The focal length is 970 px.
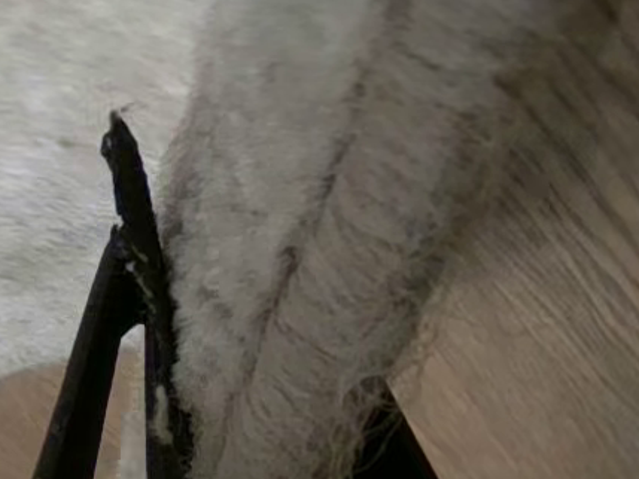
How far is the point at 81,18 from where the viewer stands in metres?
0.312

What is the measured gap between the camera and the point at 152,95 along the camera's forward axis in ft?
1.090

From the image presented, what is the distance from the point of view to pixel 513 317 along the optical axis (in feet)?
1.335

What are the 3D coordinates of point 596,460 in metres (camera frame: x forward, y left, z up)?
(0.472, -0.124, -0.103)

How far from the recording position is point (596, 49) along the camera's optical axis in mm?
313

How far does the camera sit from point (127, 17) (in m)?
0.308

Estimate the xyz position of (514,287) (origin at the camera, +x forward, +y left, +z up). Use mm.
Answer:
(395, -73, -20)

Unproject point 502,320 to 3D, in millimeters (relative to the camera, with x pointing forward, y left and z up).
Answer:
(409, -71, -34)

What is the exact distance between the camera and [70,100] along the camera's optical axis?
13.34 inches

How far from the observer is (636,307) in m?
0.395

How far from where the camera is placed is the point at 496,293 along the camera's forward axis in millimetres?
398

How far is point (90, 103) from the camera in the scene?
33.9cm
